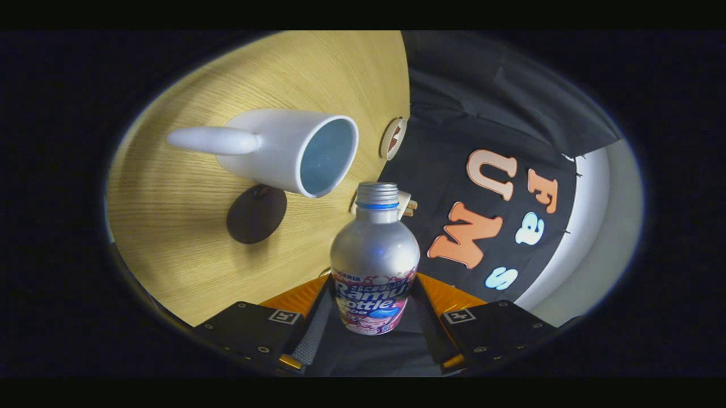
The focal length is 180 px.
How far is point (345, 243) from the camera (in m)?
0.113
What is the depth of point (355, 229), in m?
0.116
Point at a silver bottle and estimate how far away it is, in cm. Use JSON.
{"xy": [375, 255], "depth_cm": 10.5}
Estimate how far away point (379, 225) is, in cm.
11.5
